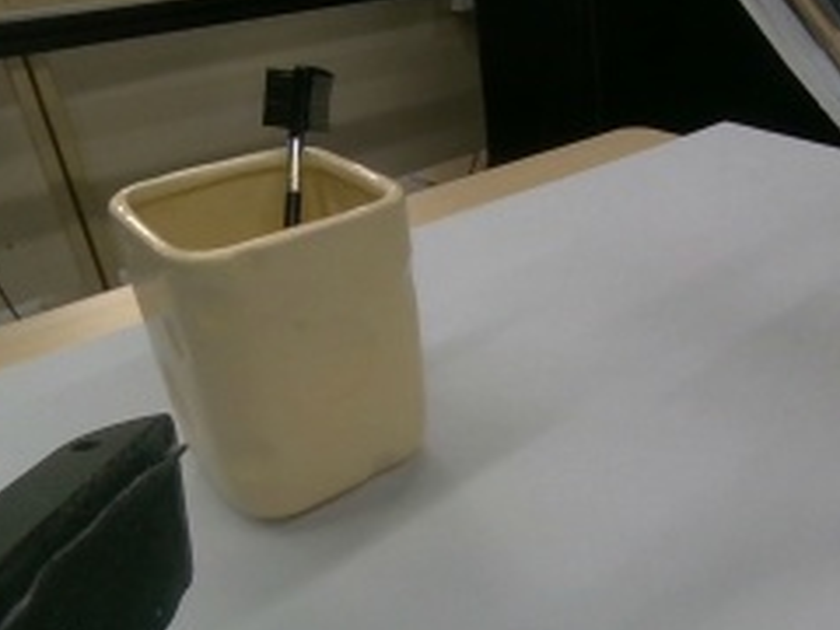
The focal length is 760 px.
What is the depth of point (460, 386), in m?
0.348
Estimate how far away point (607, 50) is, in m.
1.447
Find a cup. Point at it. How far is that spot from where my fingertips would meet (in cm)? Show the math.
Where the fingertips would meet: at (531, 442), depth ≈ 11.4 cm
Cup: at (278, 306), depth ≈ 22.9 cm
Forward = object depth − fingertip depth = 22.9 − 11.4 = 11.5 cm
Right of the fingertips ≈ -6.7 cm
Down from the fingertips ≈ -3.3 cm
Straight-line distance = √(forward² + right² + down²) = √(11.5² + (-6.7)² + (-3.3)²) = 13.7 cm
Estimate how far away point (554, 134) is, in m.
1.517
